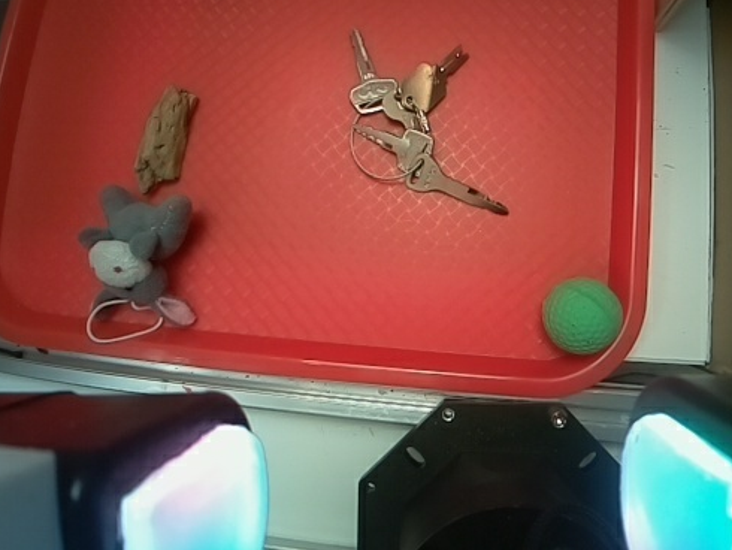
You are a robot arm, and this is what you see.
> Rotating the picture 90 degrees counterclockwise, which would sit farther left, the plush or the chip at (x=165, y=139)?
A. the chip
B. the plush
A
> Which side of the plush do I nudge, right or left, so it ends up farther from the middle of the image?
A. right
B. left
A
